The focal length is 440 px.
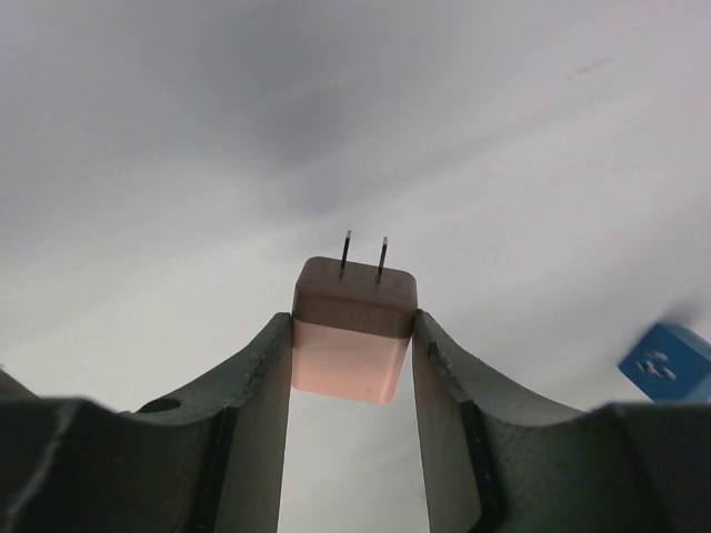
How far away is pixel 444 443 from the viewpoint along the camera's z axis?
91 millimetres

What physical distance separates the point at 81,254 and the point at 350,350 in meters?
0.12

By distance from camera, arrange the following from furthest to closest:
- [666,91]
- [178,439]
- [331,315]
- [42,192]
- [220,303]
1. [666,91]
2. [220,303]
3. [42,192]
4. [331,315]
5. [178,439]

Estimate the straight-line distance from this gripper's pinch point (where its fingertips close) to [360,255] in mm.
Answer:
87

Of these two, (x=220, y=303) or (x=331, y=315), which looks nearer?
(x=331, y=315)

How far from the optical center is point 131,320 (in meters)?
0.20

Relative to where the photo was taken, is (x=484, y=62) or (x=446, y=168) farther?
(x=446, y=168)

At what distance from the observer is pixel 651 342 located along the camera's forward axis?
1.319ft

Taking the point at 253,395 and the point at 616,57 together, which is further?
the point at 616,57

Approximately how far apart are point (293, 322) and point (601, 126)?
0.21m

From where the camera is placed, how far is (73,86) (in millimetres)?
146

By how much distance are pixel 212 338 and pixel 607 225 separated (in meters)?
0.26

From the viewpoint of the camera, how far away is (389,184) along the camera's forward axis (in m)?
0.21

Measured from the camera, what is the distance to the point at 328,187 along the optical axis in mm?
202

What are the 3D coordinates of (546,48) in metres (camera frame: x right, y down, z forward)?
(0.088, -0.104, 0.202)

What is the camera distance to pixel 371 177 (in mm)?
208

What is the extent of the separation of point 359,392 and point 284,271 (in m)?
0.09

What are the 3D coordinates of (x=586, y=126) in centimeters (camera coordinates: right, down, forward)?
(12.5, -7.9, 23.7)

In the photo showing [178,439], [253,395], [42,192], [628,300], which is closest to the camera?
[178,439]

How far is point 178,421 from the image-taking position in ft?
0.19

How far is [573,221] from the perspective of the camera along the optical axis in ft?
0.91

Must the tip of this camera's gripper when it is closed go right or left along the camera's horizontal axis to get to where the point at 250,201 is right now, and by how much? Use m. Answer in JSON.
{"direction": "left", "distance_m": 0.047}

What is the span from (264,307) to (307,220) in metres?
0.05

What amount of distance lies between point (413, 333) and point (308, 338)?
35 mm

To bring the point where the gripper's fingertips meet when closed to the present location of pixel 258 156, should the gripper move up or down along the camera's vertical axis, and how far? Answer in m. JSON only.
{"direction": "up", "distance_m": 0.066}

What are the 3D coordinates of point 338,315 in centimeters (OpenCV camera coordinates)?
(-0.7, 1.5, 13.8)

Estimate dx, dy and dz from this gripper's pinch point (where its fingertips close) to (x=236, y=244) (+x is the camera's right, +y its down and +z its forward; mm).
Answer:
(-56, -29, 53)
